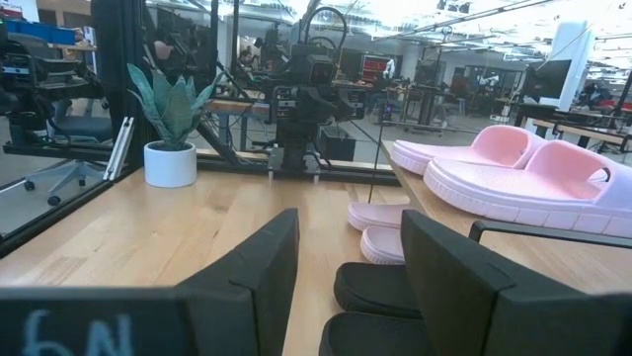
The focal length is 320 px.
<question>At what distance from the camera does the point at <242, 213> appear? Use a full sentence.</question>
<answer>Relative to the camera, the point at <242, 213> sits at a depth of 58 cm.</answer>
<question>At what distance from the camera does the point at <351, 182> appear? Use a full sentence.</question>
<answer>Relative to the camera, the point at <351, 182> sits at a depth of 81 cm.</answer>
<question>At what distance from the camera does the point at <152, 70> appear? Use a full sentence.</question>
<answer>Relative to the camera, the point at <152, 70> sits at a depth of 64 cm.</answer>
